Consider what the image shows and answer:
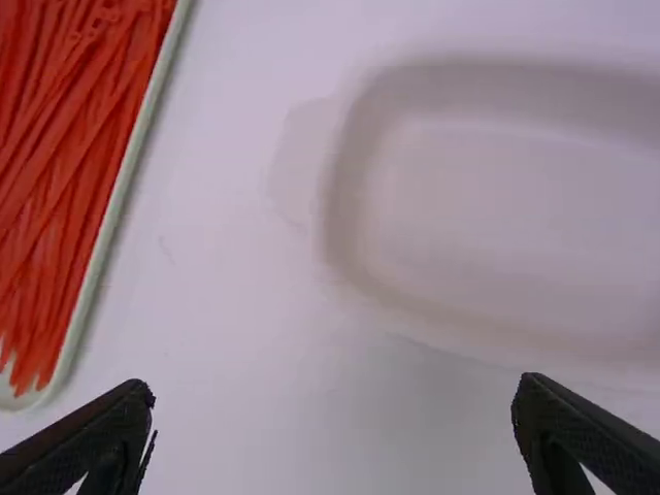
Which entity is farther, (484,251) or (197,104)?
(197,104)

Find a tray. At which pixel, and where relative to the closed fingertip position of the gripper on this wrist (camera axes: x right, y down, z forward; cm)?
[114, 222], offset (-13.7, -5.4, 15.8)

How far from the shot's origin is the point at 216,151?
254 millimetres

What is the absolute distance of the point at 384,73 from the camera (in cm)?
20.1

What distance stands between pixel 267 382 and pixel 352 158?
0.130 metres

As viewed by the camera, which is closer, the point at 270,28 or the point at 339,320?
the point at 339,320

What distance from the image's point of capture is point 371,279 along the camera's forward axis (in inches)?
8.47

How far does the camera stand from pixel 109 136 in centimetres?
25.9

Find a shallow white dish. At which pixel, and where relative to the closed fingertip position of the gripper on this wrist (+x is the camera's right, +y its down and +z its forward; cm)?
(495, 228), offset (8.6, -4.7, 11.9)

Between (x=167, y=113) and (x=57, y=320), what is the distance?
0.484 feet

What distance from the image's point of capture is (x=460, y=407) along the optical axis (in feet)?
0.668

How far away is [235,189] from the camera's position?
0.247 m

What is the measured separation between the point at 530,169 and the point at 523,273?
5.7 cm

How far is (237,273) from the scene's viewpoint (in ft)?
0.780

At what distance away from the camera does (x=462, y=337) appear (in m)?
0.180

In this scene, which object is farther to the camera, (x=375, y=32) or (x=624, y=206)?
(x=375, y=32)

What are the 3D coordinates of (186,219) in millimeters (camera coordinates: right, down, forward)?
(-90, -20, 250)

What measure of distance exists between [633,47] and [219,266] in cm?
26.1

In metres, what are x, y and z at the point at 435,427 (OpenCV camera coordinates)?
(0.053, 0.089, 0.204)
